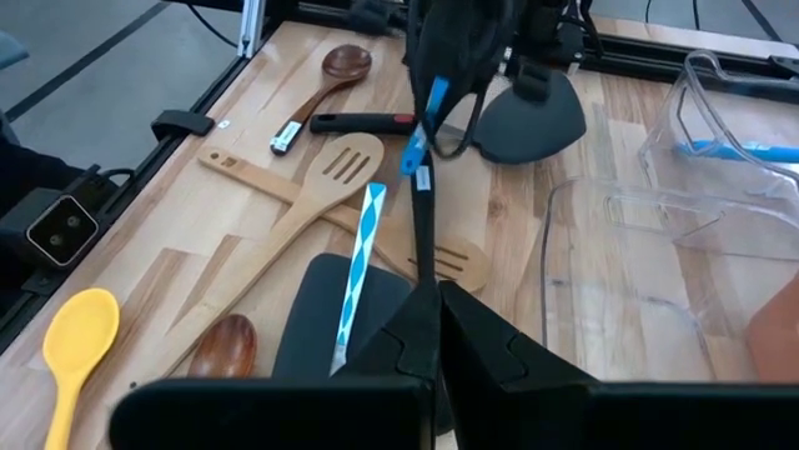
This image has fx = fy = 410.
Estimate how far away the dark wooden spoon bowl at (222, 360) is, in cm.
28.1
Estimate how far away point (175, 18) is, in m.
2.296
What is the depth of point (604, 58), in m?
0.549
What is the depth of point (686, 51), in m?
0.568
